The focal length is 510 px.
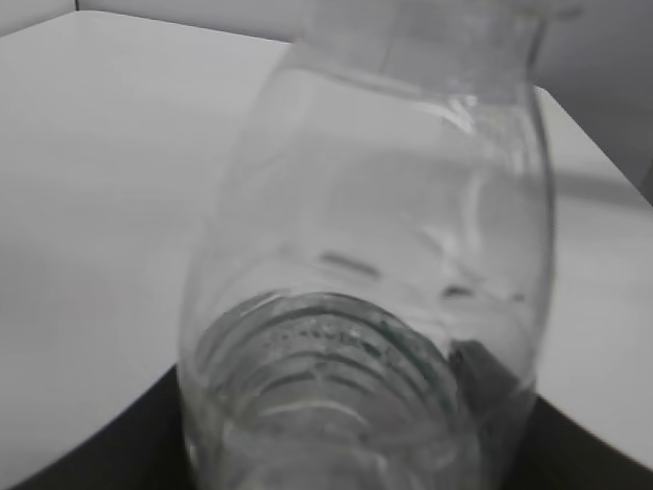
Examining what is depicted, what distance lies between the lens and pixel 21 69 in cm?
42.7

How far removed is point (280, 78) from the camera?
0.48m

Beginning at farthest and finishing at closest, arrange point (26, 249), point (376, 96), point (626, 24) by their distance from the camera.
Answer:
point (626, 24) → point (376, 96) → point (26, 249)

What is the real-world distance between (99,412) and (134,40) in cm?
47.3

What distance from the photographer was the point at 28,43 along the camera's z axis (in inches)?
19.07

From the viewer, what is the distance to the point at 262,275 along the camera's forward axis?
24.1cm

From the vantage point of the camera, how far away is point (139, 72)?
0.46 meters

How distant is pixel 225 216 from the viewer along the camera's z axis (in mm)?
282

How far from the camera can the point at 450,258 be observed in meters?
0.28

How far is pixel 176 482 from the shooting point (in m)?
0.09

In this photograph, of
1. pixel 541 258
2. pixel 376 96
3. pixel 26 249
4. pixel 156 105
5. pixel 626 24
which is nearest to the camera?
pixel 26 249

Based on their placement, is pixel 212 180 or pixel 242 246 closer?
pixel 242 246

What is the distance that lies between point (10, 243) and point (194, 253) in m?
0.08

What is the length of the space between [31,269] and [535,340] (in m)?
0.23

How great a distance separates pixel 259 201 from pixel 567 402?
184 mm

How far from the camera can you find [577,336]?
24.5 centimetres

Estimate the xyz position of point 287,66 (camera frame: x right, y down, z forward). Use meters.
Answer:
(-0.038, -0.178, 0.507)

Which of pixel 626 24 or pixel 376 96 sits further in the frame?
pixel 626 24

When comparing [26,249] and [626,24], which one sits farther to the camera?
[626,24]

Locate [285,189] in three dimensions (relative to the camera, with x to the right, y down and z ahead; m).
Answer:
(-0.025, -0.034, 0.311)

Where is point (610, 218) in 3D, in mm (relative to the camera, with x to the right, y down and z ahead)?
(191, -18, 349)

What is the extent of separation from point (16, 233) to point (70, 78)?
229 millimetres

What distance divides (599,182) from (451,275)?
0.20 metres
